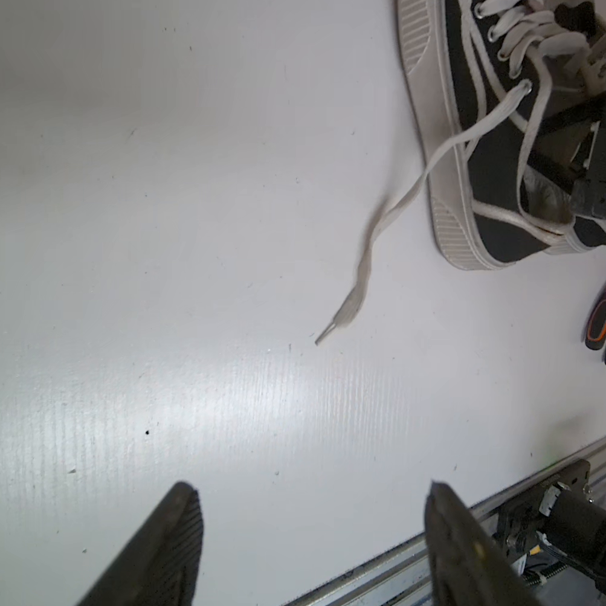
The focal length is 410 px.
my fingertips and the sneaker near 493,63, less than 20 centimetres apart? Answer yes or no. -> no
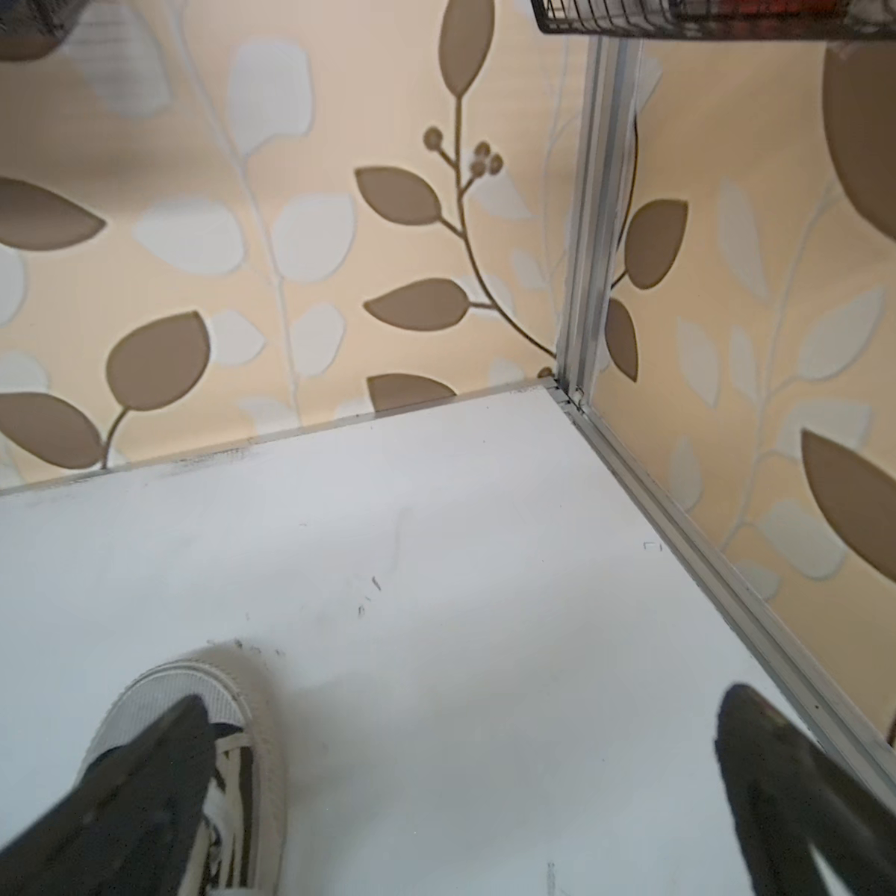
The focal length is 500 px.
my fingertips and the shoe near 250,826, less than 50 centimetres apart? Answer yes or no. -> yes
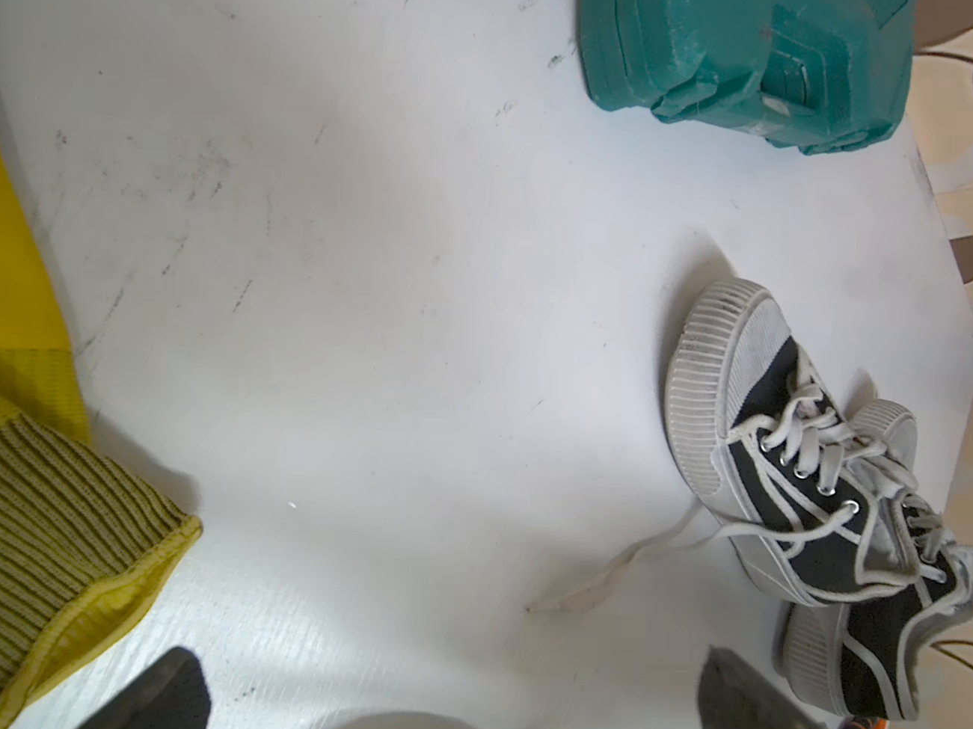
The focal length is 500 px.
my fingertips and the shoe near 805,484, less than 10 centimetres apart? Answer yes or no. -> no
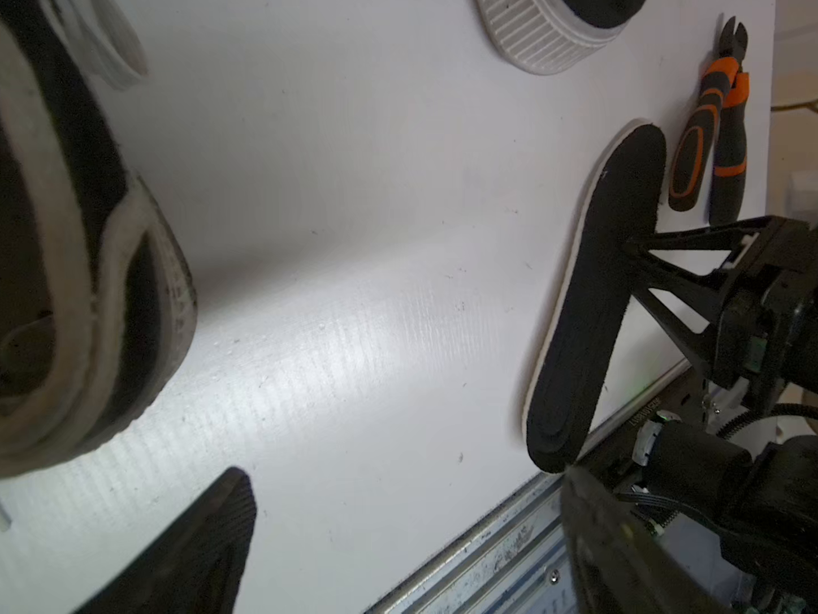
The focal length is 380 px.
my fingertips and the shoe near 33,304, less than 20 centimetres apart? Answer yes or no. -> yes
